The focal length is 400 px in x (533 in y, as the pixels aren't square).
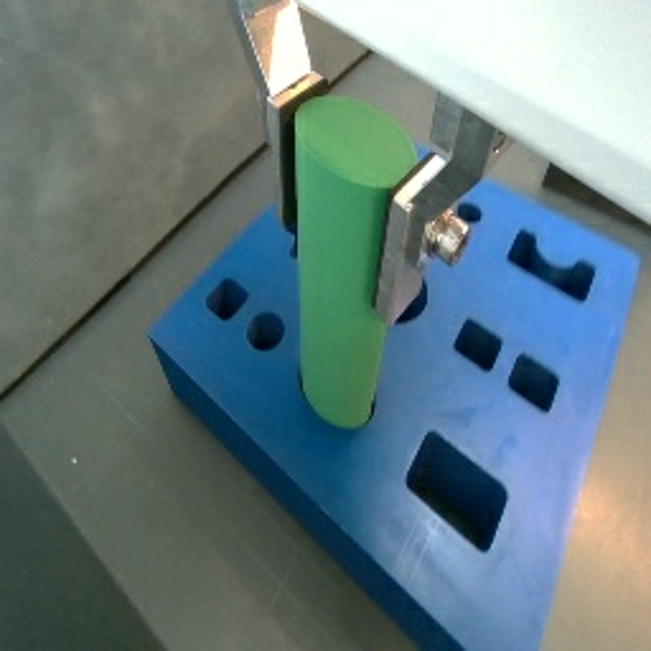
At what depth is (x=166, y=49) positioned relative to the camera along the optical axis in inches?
13.82

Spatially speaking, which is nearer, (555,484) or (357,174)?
(357,174)

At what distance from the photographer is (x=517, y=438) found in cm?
19.8

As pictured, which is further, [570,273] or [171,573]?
[570,273]

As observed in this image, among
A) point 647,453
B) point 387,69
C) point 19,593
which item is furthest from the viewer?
point 387,69

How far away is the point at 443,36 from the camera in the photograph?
0.074 m

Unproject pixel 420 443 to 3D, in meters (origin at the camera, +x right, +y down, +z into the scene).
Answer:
(0.051, 0.043, 0.198)

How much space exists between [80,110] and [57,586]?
25.7cm

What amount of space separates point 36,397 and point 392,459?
248mm

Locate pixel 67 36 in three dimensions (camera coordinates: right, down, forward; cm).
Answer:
(-19.4, -16.9, 30.5)

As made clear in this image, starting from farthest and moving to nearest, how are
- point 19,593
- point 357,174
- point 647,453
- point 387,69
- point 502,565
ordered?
1. point 387,69
2. point 647,453
3. point 19,593
4. point 502,565
5. point 357,174

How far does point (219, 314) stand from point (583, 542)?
0.238 meters

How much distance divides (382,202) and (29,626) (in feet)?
0.698

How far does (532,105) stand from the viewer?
6.7cm

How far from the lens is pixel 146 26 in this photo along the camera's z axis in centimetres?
34.1

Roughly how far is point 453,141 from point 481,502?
0.155 meters

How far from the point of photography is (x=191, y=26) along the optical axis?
36.6cm

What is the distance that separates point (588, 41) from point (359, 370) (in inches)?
4.79

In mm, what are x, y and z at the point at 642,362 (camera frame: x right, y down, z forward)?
(227, 18, 276)

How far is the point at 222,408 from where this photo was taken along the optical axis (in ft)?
0.694

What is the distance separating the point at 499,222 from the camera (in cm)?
27.6

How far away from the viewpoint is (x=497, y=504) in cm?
19.7

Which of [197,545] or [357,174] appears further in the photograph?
[197,545]
